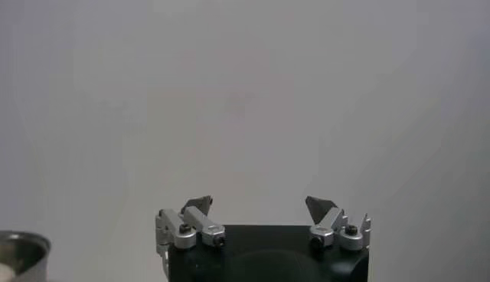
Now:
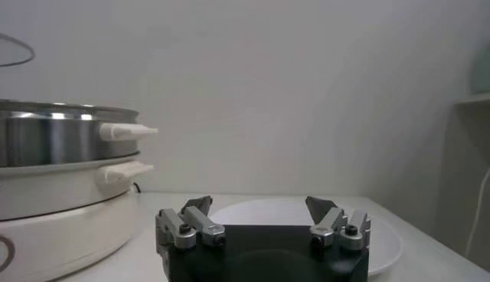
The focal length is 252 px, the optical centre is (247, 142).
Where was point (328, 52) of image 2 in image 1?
[345, 141]
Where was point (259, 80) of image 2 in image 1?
[250, 174]
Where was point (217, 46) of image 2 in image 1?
[200, 130]
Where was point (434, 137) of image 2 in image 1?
out of view
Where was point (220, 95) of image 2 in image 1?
[203, 190]
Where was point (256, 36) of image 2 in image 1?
[249, 118]
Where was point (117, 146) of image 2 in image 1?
out of view
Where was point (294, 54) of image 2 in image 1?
[297, 142]
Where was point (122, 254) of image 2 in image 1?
out of view
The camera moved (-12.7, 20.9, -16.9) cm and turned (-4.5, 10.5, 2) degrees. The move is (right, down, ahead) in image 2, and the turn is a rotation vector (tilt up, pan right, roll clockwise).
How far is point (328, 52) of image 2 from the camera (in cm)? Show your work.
Same point in image 1: (345, 141)
Lens distortion: small
Corrected for the turn = (345, 141) rotated by (4.5, -10.5, -2) degrees = (295, 119)
Parallax in y = 119 - 52 = 67 px
Pixels from centre = 119 - 142 = -23 px
Depth = (focal length · move down - pixels from centre · move ahead) / parallax = (252 · 20.9 - (-23) · (-16.9)) / 67 = (5266.8 - 388.7) / 67 = 4878.1 / 67 = 72.8 cm
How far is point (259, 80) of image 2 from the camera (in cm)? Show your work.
Same point in image 1: (250, 174)
Lens distortion: small
Corrected for the turn = (250, 174) rotated by (4.5, -10.5, -2) degrees = (204, 155)
Parallax in y = 155 - 80 = 75 px
Pixels from centre = 155 - 142 = 13 px
Depth = (focal length · move down - pixels from centre · move ahead) / parallax = (252 · 20.9 - 13 · (-16.9)) / 75 = (5266.8 - (-219.7)) / 75 = 5486.5 / 75 = 73.2 cm
